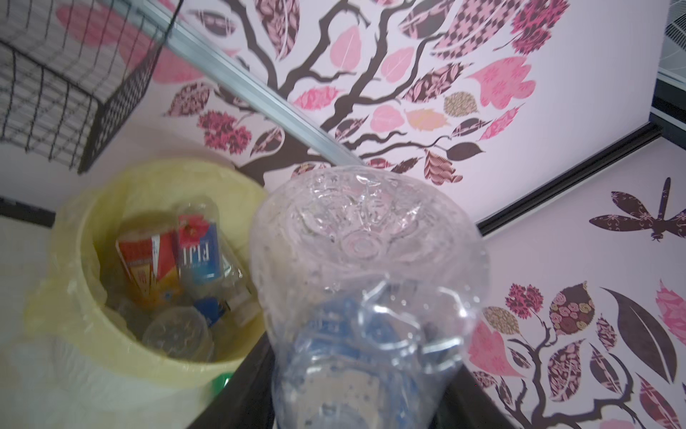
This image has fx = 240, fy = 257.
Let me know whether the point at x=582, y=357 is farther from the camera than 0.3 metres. Yes
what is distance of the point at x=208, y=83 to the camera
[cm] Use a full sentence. Seen from the camera, the point at x=208, y=83 lies at a depth of 35.6 centimetres.
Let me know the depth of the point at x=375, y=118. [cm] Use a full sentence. The point at x=375, y=118 appears at a camera distance of 44.5 centimetres.
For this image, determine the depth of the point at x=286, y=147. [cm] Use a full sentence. The camera is separated from the point at x=286, y=147 by 46.0 centimetres.
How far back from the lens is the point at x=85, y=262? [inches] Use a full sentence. The camera sees the point at x=85, y=262 at a depth of 8.1 inches.
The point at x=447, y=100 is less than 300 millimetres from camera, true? No
